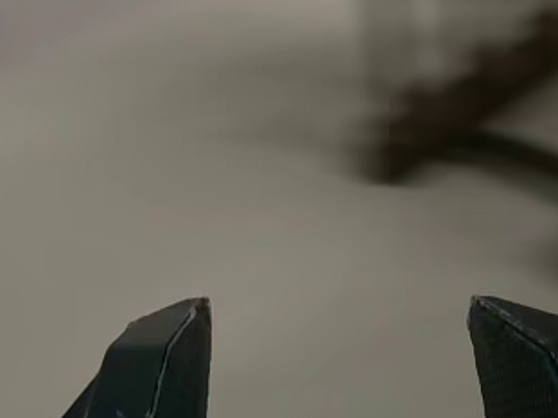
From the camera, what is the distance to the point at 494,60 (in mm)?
295

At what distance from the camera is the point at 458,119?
0.859ft

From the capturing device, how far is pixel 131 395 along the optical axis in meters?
0.071

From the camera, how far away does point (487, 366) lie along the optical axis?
97mm

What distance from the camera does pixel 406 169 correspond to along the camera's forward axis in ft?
0.854

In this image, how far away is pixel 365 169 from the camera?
0.274m

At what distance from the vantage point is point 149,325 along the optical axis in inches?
3.39

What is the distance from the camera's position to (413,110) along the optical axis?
0.887 ft
